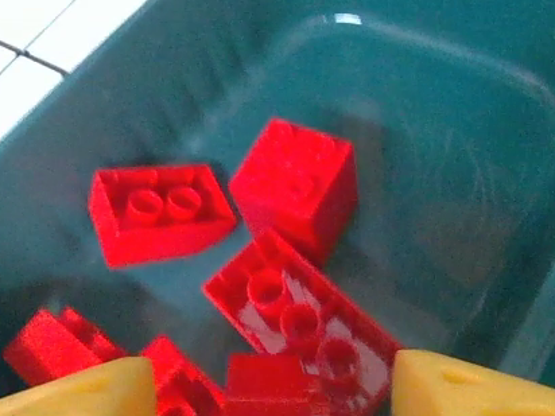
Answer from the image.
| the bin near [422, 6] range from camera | 8.9 inches. |
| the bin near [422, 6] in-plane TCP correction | Right: 2.6 inches, up: 1.6 inches. |
